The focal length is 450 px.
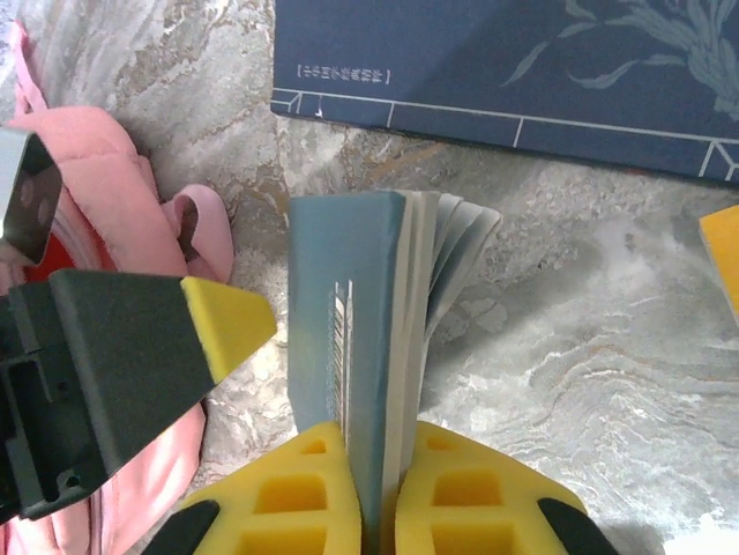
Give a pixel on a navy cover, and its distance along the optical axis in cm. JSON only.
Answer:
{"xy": [520, 69], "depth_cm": 13.3}

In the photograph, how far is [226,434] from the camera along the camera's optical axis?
25.8cm

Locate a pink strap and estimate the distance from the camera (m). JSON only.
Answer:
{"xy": [196, 220], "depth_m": 0.244}

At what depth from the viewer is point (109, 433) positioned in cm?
12.3

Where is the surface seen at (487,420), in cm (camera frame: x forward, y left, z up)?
(16.1, -4.2, -5.1)

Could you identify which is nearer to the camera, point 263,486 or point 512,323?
point 263,486

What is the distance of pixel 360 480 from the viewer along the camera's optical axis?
0.07m

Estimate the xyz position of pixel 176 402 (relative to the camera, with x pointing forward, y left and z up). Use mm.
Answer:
(131, 57, -37)

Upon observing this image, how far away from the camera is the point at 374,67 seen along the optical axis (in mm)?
165

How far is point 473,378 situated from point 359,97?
11.4cm

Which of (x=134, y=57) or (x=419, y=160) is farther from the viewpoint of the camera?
(x=134, y=57)

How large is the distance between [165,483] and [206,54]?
0.24 m

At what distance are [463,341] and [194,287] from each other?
0.09 metres

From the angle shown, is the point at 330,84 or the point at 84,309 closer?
the point at 84,309

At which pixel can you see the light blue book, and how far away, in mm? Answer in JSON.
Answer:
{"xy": [345, 348], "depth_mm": 82}

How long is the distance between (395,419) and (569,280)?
98 millimetres

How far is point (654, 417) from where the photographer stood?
130mm

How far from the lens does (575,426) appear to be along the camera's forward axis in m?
0.14

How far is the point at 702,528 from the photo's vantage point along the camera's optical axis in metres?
0.12

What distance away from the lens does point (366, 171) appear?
0.19m
